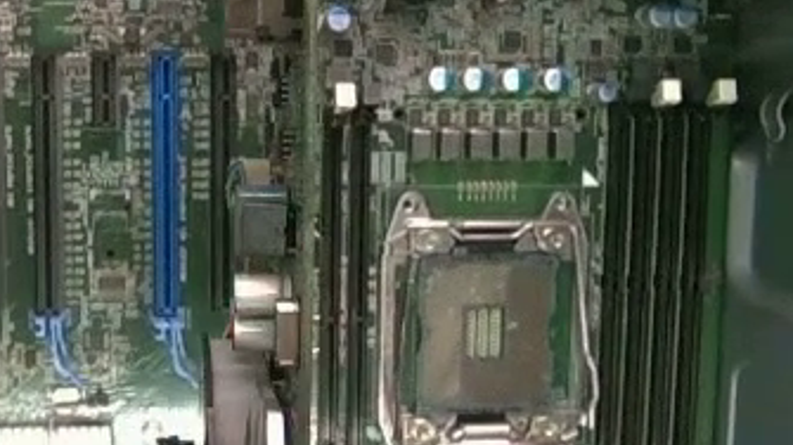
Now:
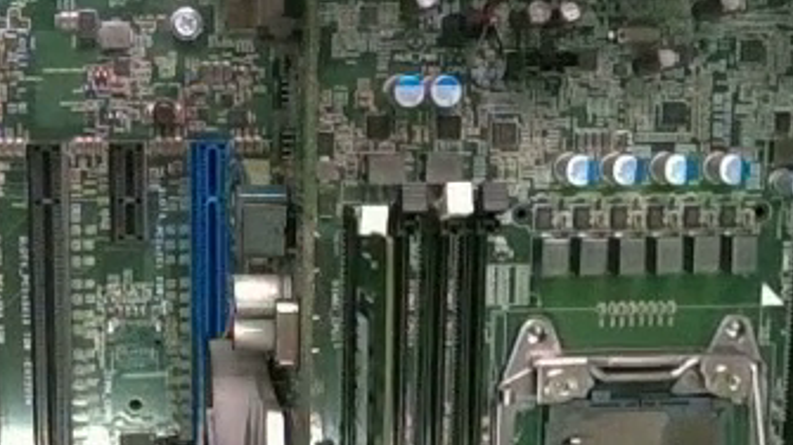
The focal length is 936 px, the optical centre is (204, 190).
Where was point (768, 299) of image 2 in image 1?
[587, 181]
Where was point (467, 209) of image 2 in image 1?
[351, 104]
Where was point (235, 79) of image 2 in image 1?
[184, 11]
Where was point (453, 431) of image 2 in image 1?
[348, 278]
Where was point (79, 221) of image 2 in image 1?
[69, 115]
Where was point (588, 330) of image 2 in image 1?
[450, 202]
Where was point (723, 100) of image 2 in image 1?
[550, 30]
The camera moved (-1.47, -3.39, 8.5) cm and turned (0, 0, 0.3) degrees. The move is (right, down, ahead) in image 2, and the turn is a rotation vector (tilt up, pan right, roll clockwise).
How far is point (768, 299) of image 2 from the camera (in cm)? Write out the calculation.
Same point in image 1: (587, 181)
Lens distortion: small
With the camera's turn undone = (587, 181) rotated by (0, 0, -0.3) degrees = (587, 179)
Disparity in x = 587 - 768 = -181 px
Pixels from centre = 587 - 204 = 383 px
Depth = (focal length * move right - pixels from centre * move ahead) / disparity = (936 * (-1.47) - 383 * 8.5) / (-181) = (-1375.92 - 3255.5) / (-181) = -4631.42 / (-181) = 25.6 cm
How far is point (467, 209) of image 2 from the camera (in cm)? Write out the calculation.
Same point in image 1: (351, 104)
Lens distortion: small
With the camera's turn undone = (351, 104) rotated by (0, 0, -0.3) degrees = (351, 103)
Disparity in x = 351 - 467 = -116 px
Pixels from centre = 351 - 204 = 147 px
Depth = (focal length * move right - pixels from centre * move ahead) / disparity = (936 * (-1.47) - 147 * 8.5) / (-116) = (-1375.92 - 1249.5) / (-116) = -2625.42 / (-116) = 22.6 cm
